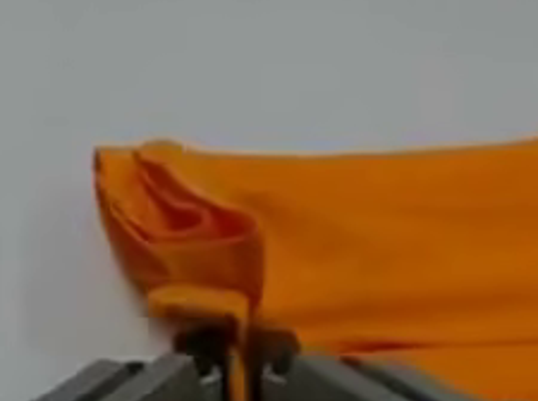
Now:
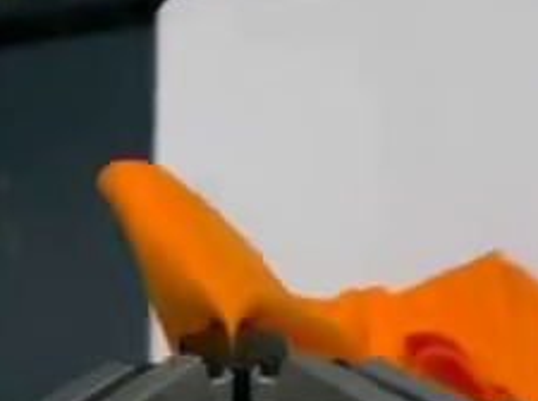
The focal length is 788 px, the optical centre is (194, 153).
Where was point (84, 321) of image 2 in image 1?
out of view
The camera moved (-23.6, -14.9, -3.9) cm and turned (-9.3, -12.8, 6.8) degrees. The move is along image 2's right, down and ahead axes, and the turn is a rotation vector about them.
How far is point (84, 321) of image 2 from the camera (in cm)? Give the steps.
Match in image 1: out of view, so can't triangulate
Depth ≈ 137.9 cm
